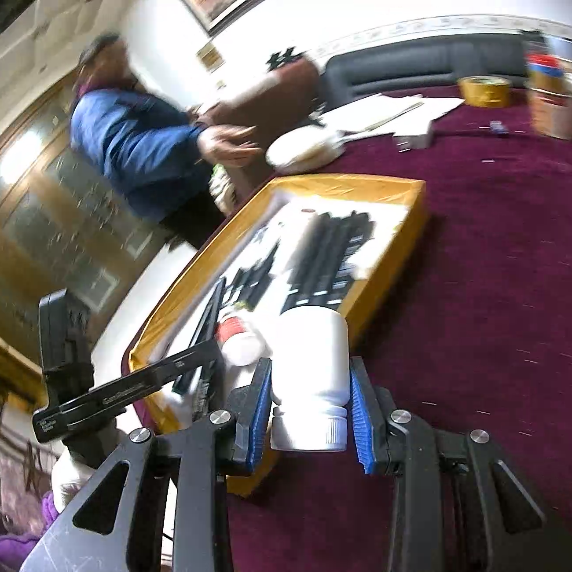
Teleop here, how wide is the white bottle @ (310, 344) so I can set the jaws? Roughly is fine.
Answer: 3 cm
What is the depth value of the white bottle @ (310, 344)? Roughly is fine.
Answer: 11 cm, roughly.
